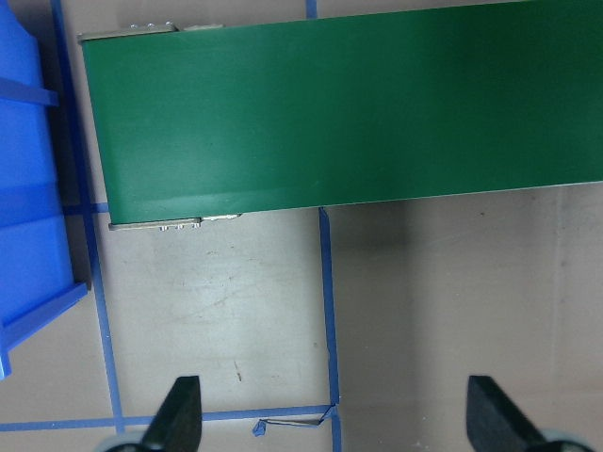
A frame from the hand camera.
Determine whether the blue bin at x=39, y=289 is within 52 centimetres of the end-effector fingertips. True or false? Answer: True.
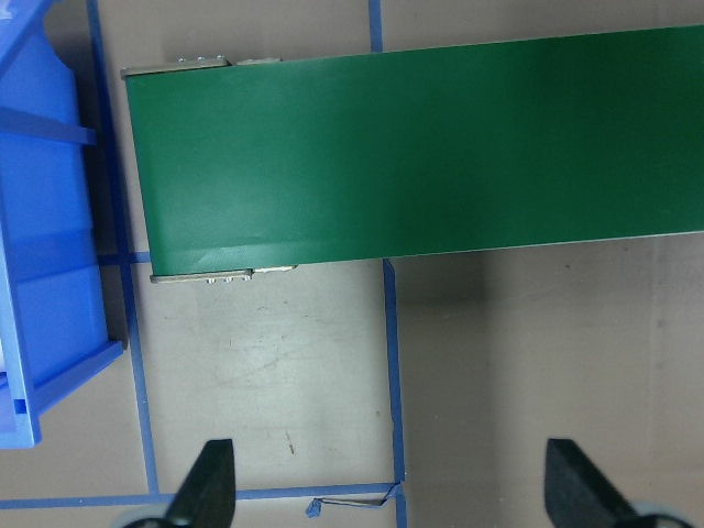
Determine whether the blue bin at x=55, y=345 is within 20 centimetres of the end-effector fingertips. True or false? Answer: False.
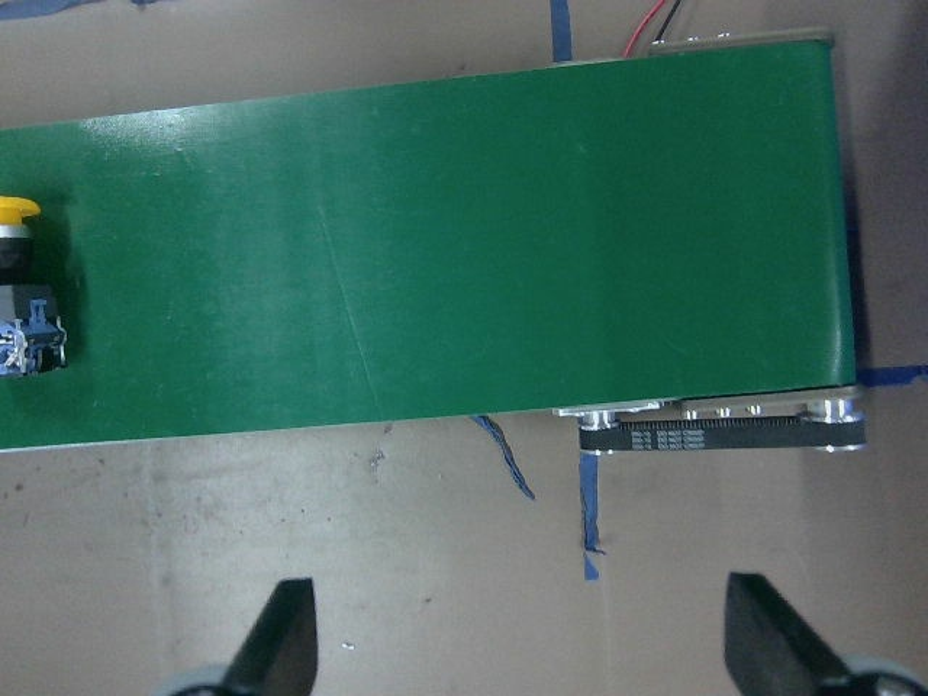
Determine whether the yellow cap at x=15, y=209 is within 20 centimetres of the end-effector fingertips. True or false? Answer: False.
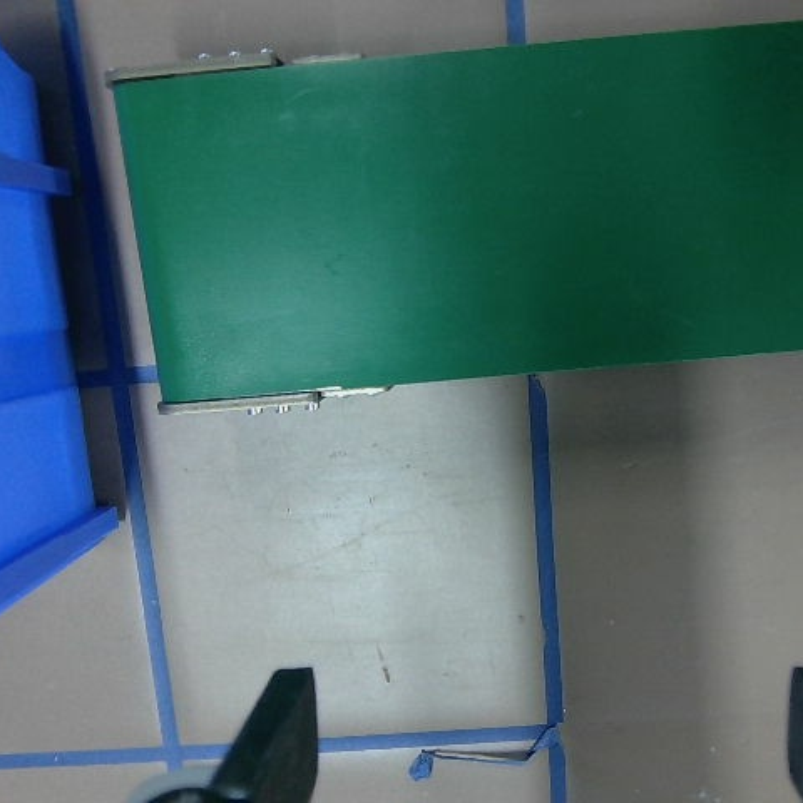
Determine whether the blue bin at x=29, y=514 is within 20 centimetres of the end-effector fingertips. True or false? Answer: False.
